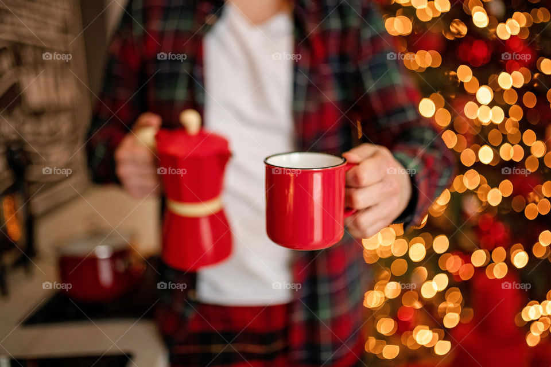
Measure the red moka pot at (193, 194) for me, longest side. Measure in centimeters. Just the number. 21.3
width of the red enamel mug in centimeters? Just the number. 8.2
At what distance from the camera does the red moka pot at (193, 194) appear in centimeters? Just the number. 69.0
Which is at a greater distance from the camera, the white t-shirt or the red enamel mug? white t-shirt
